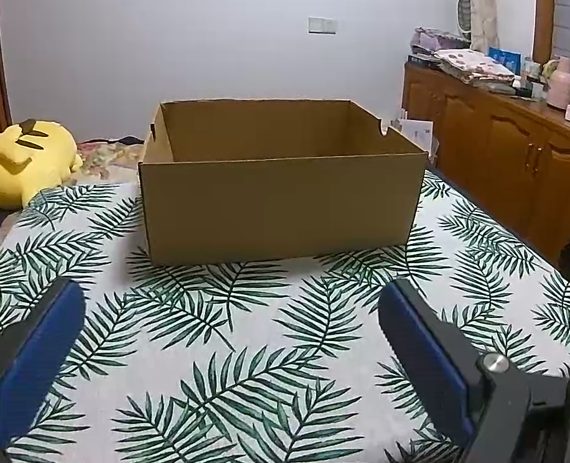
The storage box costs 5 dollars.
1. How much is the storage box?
5 dollars
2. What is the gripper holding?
The gripper isn't holding anything.
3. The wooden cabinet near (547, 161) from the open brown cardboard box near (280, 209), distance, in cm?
143.4 centimetres.
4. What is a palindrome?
A palindrome is a word or phrase that reads the same forwards and backwards.
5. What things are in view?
Cardboard box, leaf-print cloth, yellow plush toy, wooden cabinet, wall switch plate, gripper fingers
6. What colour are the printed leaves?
Dark green
